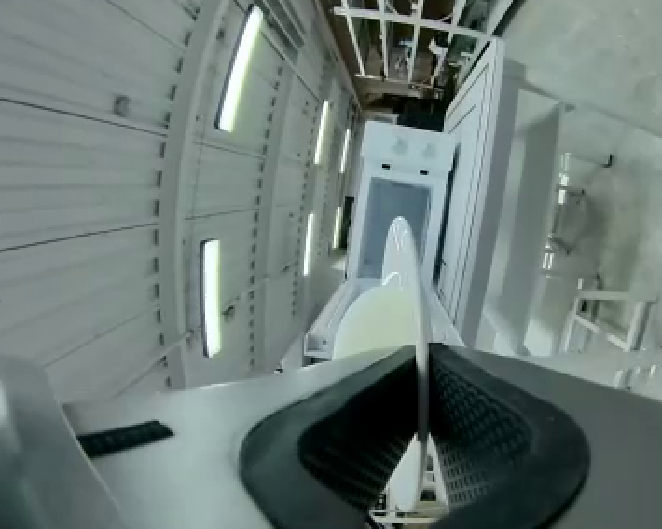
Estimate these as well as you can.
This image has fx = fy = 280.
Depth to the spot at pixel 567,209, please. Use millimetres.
I'd estimate 1145 mm.
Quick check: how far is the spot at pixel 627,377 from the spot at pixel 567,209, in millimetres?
I get 934 mm.
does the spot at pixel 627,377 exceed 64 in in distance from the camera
No
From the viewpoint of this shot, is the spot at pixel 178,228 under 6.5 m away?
Yes
